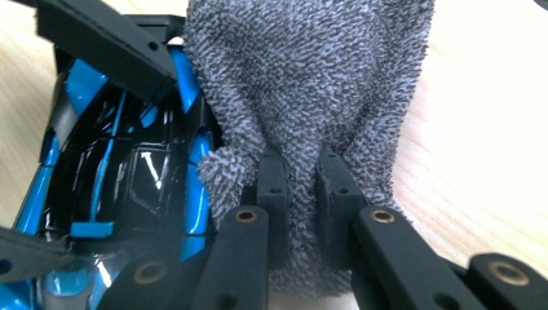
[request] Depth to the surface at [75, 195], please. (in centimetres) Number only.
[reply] 8.5
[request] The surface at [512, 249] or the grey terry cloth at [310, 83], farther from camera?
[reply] surface at [512, 249]
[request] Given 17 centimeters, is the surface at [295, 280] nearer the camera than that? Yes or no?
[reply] Yes.
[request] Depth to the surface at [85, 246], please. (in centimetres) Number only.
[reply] 8.2
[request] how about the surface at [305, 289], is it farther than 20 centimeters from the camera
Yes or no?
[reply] No.
